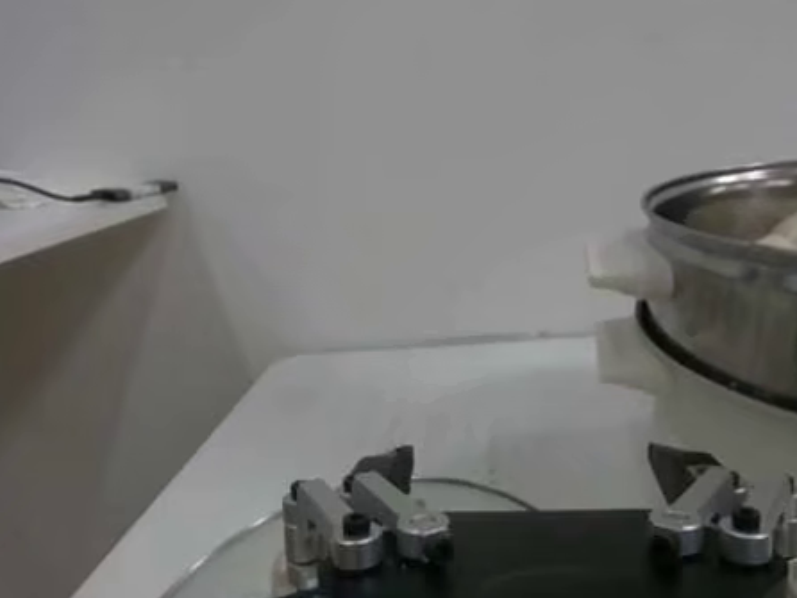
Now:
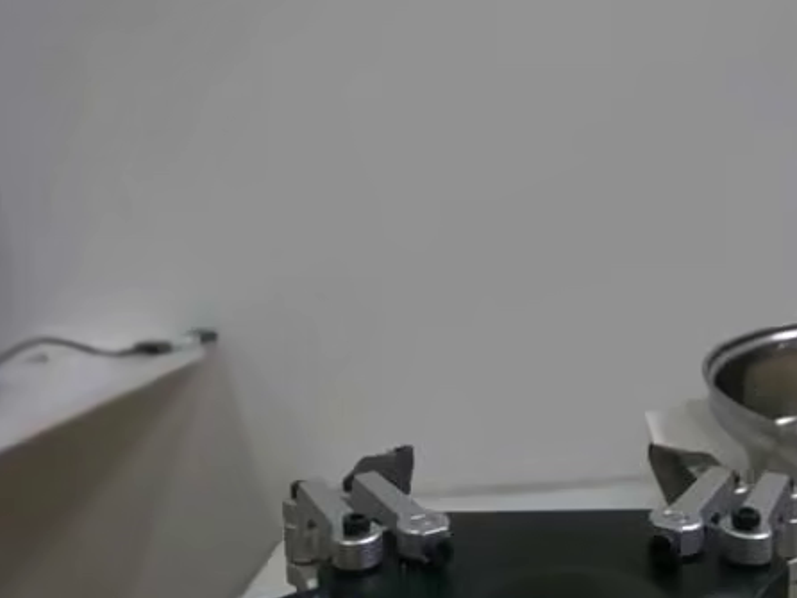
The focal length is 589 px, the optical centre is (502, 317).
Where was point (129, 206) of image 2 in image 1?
[70, 42]
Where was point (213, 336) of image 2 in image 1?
[174, 186]
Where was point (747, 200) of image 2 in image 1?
[713, 53]
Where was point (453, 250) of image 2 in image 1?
[414, 99]
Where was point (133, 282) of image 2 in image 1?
[84, 127]
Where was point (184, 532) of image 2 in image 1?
[160, 379]
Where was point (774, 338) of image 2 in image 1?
[718, 180]
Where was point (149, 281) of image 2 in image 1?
[101, 126]
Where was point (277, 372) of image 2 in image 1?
[241, 223]
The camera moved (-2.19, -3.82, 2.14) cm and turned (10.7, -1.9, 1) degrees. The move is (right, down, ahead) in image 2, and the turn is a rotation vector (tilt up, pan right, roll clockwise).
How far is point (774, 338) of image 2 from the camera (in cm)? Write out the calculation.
Match in image 1: (718, 180)
Lens distortion: small
Corrected for the turn = (718, 180) rotated by (-10.7, 1.9, -1) degrees = (733, 288)
Parallax in y = 288 - 338 = -50 px
Pixels from centre = 288 - 317 = -29 px
Depth = (focal length * move down - pixels from centre * move ahead) / parallax = (589 * (-3.82) - (-29) * 2.14) / (-50) = (-2249.98 - (-62.06)) / (-50) = -2187.92 / (-50) = 43.8 cm
